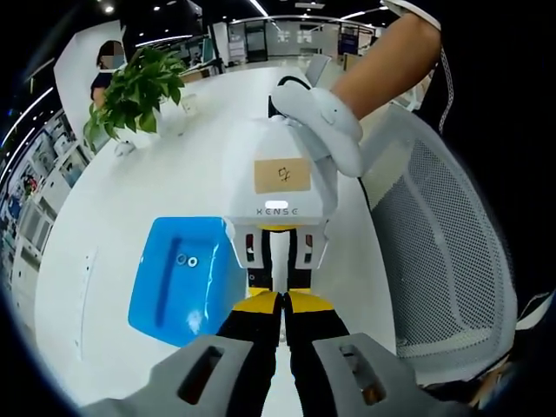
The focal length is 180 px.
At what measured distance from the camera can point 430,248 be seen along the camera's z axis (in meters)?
0.20

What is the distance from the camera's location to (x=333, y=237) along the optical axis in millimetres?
263

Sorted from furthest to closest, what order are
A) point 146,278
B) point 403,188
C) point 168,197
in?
point 168,197 → point 403,188 → point 146,278

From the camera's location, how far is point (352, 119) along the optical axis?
0.242 feet

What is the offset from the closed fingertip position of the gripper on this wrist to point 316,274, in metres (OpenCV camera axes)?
(0.042, 0.028, 0.114)

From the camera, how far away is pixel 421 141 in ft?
0.74

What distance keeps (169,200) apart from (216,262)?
214mm

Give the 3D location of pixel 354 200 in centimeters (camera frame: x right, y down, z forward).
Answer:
(12.6, -1.7, 30.3)

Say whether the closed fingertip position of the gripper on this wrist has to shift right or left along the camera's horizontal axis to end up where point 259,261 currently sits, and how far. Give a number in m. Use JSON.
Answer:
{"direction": "left", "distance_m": 0.025}

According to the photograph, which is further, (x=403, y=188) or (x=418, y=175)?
(x=403, y=188)

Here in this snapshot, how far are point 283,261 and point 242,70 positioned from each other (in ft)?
5.36

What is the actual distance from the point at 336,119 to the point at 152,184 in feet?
1.45

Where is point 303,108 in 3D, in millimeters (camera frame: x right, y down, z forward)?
(10, -48, 77)

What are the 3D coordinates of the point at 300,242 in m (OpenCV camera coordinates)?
(0.016, 0.029, 0.159)

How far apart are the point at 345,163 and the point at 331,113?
0.03 m

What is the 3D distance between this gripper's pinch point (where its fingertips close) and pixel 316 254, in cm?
5.6

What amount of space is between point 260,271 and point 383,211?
284 mm

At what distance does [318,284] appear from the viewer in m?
0.22

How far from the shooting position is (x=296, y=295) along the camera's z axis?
0.332ft

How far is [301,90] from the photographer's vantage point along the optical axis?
7.6cm

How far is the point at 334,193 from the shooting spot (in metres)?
0.10

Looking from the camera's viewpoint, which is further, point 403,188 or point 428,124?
point 403,188

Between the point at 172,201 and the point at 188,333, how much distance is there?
0.823 feet

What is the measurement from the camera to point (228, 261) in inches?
9.57

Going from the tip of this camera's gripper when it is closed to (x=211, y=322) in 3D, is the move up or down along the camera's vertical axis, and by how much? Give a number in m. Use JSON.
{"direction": "down", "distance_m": 0.064}

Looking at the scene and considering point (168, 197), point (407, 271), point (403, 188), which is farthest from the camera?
point (168, 197)

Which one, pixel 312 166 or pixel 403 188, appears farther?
pixel 403 188
